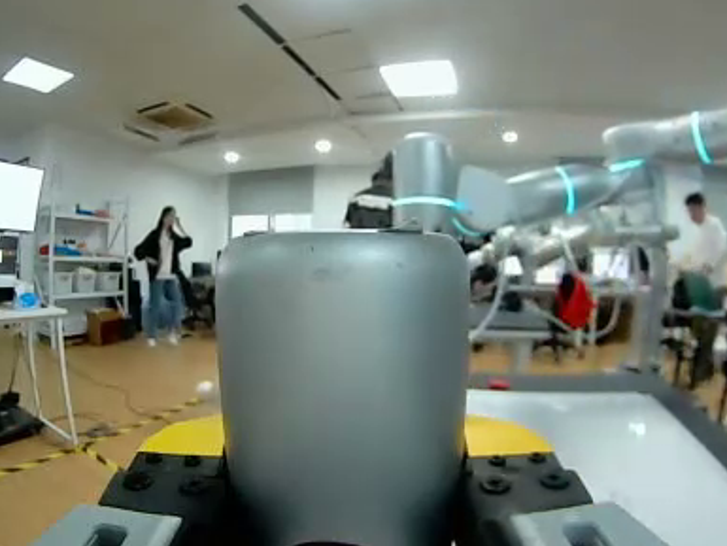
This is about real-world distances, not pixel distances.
direct distance the spot at pixel (50, 127)–the spot at pixel (444, 539) = 17.3 feet
the spot at pixel (680, 142) vs the spot at pixel (93, 471) closest = the spot at pixel (680, 142)
distance from camera to the spot at pixel (50, 127) = 11.2 feet
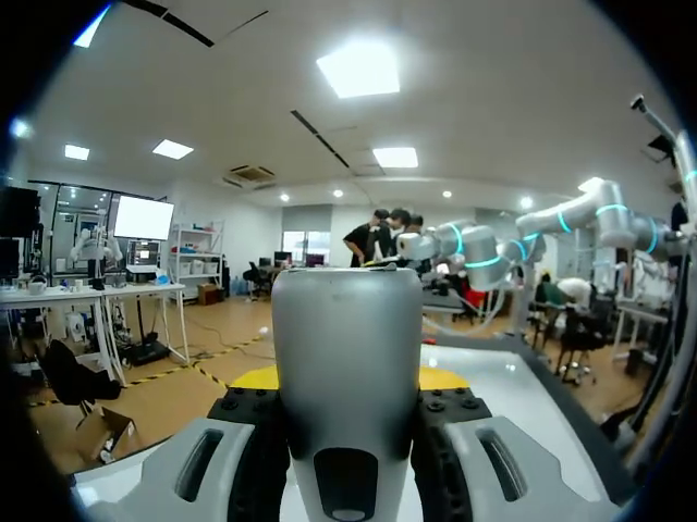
direct distance the spot at pixel (296, 461)–the spot at pixel (214, 233) = 16.9 feet
the spot at pixel (499, 158) vs the spot at pixel (296, 461) closest = the spot at pixel (296, 461)
distance from camera to the spot at pixel (297, 231) = 18.3 feet
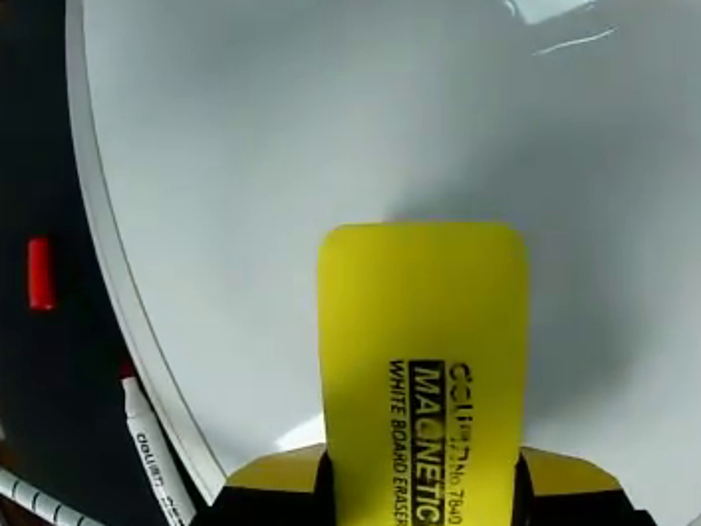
direct distance the spot at pixel (584, 169)–the spot at pixel (555, 348) = 0.2 feet
the spot at pixel (479, 413) vs the spot at pixel (584, 169) closest = the spot at pixel (479, 413)
distance from camera to the spot at pixel (555, 348) = 0.4 feet
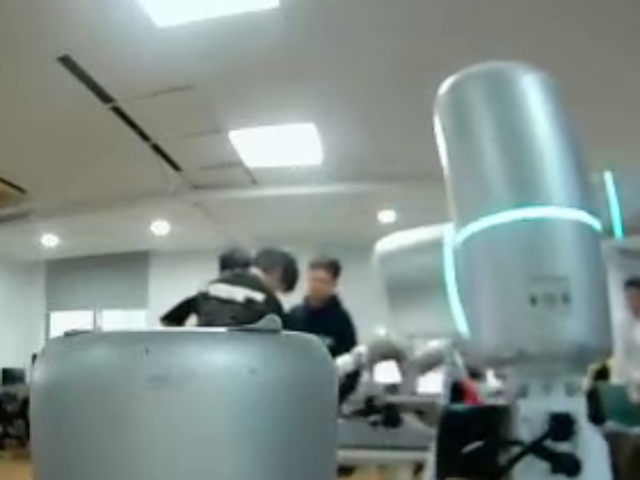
direct distance the spot at pixel (154, 268)–the spot at pixel (485, 88) = 17.6 feet
the spot at pixel (485, 88) vs the spot at pixel (300, 460) closest = the spot at pixel (300, 460)
distance from camera to the spot at pixel (424, 430) = 6.5 feet
